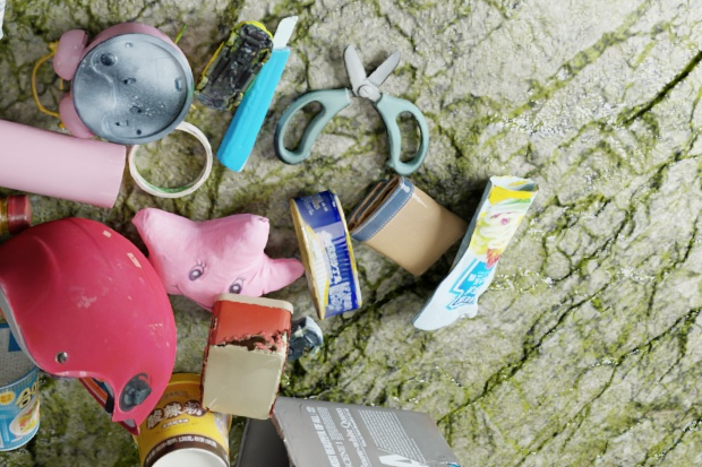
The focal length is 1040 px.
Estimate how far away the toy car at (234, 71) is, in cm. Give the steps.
Endpoints: (263, 24), (205, 106)
Actual size ≈ 10.0 cm
Apparent size = √((263 - 205)² + (106 - 24)²) = 100 px
Depth = focal length × actual size / apparent size = 1040 × 10.0 / 100 = 104.0 cm
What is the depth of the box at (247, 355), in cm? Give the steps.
Endpoints: (256, 297), (234, 415)
Actual size ≈ 12.8 cm
Apparent size = √((256 - 234)² + (415 - 297)²) = 120 px
Depth = focal length × actual size / apparent size = 1040 × 12.8 / 120 = 110.9 cm
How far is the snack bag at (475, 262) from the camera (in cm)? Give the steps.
Endpoints: (519, 177), (437, 329)
Actual size ≈ 19.3 cm
Apparent size = √((519 - 437)² + (329 - 177)²) = 173 px
Depth = focal length × actual size / apparent size = 1040 × 19.3 / 173 = 116.0 cm
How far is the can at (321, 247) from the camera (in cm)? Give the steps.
Endpoints: (313, 194), (342, 314)
Actual size ≈ 13.3 cm
Apparent size = √((342 - 313)² + (314 - 194)²) = 123 px
Depth = focal length × actual size / apparent size = 1040 × 13.3 / 123 = 112.5 cm
